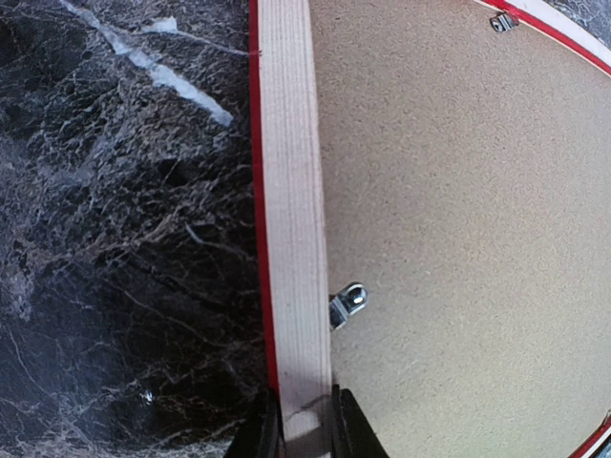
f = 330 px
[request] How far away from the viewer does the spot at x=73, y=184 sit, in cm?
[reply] 8.3
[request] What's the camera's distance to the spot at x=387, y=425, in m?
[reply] 0.110
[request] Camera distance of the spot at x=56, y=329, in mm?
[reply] 83
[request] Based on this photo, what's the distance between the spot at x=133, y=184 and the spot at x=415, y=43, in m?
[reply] 0.111
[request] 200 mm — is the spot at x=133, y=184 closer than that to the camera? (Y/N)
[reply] Y
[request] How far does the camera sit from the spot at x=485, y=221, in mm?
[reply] 115
